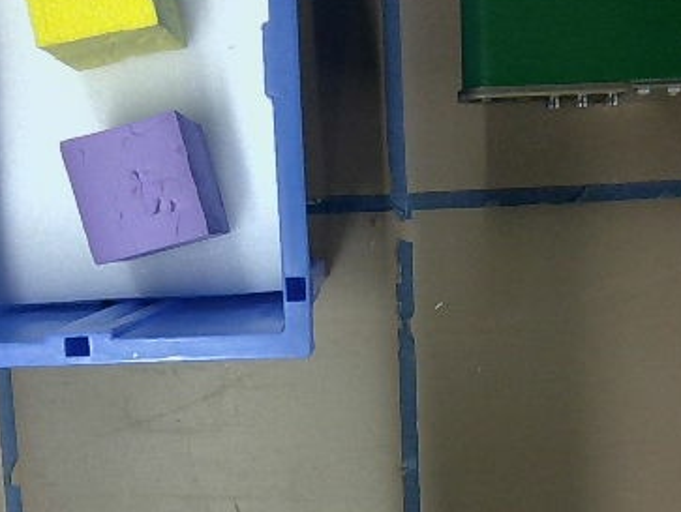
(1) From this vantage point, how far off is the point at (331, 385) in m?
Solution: 0.503m or so.
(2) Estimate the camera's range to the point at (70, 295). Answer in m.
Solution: Close to 0.470m.
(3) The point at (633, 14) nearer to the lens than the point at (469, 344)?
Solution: Yep.
